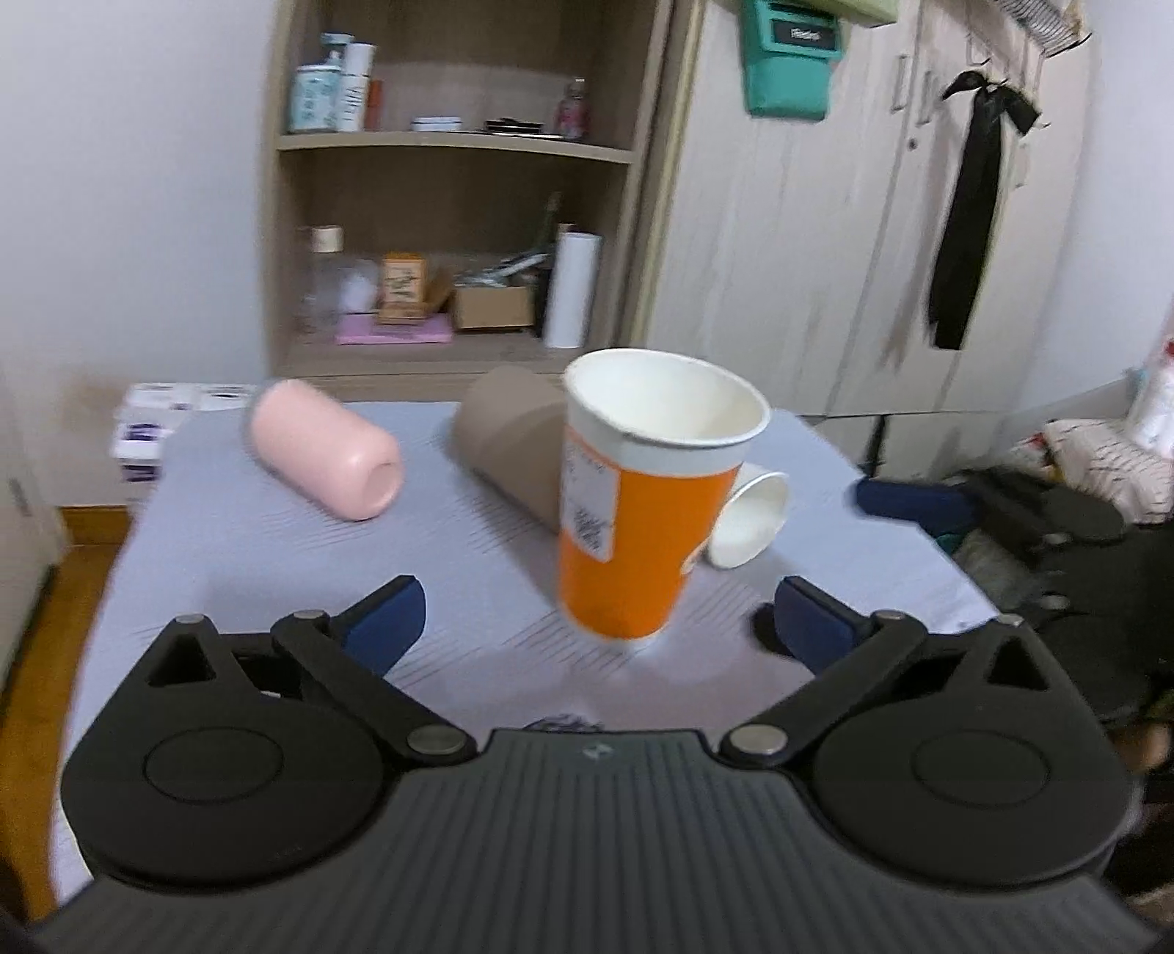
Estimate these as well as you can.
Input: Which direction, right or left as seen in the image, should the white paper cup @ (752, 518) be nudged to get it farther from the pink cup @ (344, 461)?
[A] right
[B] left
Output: A
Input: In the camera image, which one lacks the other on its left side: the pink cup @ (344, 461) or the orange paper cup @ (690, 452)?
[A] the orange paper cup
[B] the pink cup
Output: B
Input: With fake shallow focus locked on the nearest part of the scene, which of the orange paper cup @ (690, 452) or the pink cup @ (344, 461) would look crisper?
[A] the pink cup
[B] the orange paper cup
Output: B
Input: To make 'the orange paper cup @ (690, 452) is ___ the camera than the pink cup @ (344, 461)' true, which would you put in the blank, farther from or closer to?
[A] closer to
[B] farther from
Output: A
